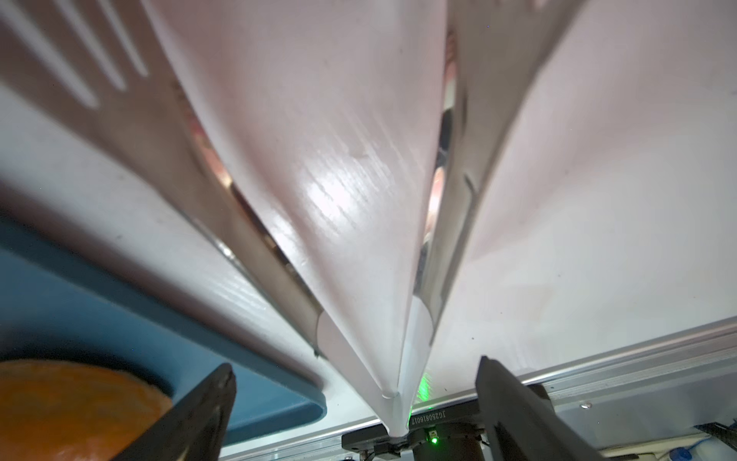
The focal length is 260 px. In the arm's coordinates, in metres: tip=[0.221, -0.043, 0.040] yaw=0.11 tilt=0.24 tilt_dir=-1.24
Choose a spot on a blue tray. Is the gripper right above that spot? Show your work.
Blue tray: at (73, 314)
Spot straight below the gripper: (354, 296)
Offset right in the picture ≈ -0.128 m
Offset up in the picture ≈ -0.003 m
Picture right, in the arm's axes = (cos(yaw), sin(yaw)) = (cos(0.11), sin(0.11)) = (0.994, 0.110)
Picture up, in the arm's axes = (-sin(yaw), cos(yaw)) = (-0.110, 0.994)
Move = offset right × picture right + offset up × picture up = -0.128 × (0.994, 0.110) + (-0.003) × (-0.110, 0.994) = (-0.127, -0.017) m
New position = tip + move = (0.221, -0.043) + (-0.127, -0.017) = (0.094, -0.060) m
Length of the move = √((-0.127)² + (-0.017)²) = 0.128 m
Lined up (within 0.02 m)? 0.128 ≥ 0.02, so no
